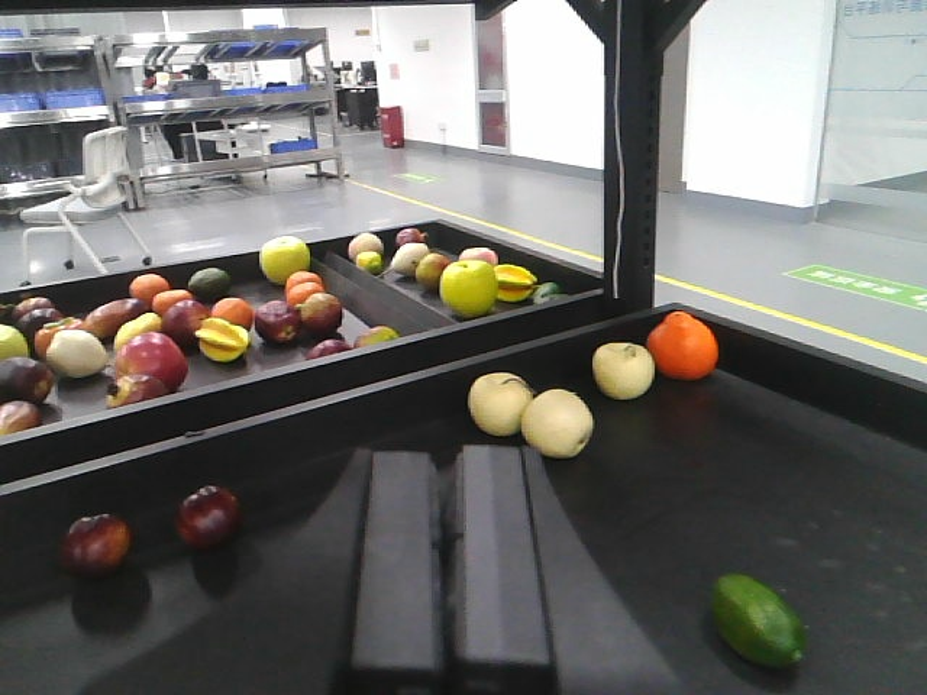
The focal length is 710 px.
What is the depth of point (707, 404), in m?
0.96
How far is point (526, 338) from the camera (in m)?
1.14
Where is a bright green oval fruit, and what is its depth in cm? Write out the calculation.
Pixel: (758, 623)
Endpoints: (731, 647), (780, 598)
Apparent size = √((780 − 731)² + (647 − 598)²) = 69 px
Actual size ≈ 5.4 cm
Distance = focal length × actual size ÷ apparent size = 710 × 5.4 ÷ 69 = 55.6 cm
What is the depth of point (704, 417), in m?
0.92
